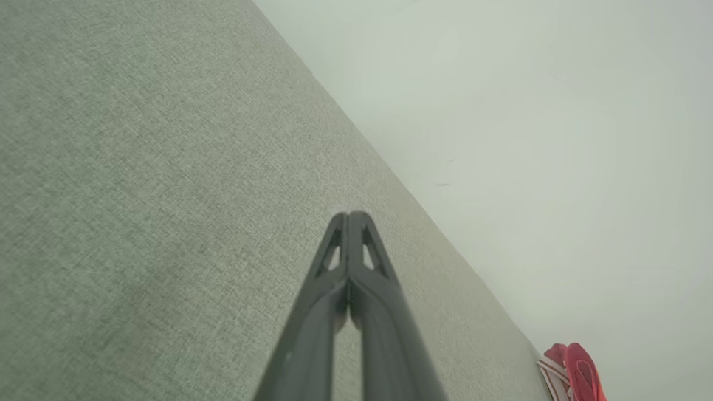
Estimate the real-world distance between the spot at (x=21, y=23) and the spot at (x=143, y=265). 12.4 centimetres
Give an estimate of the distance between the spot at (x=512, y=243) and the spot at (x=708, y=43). 40.3 centimetres
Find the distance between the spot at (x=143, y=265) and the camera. 14.4 centimetres
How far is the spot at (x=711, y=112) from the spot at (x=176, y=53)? 71.3 centimetres
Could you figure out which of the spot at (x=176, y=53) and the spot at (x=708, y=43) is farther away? The spot at (x=708, y=43)
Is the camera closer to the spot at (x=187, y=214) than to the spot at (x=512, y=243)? Yes
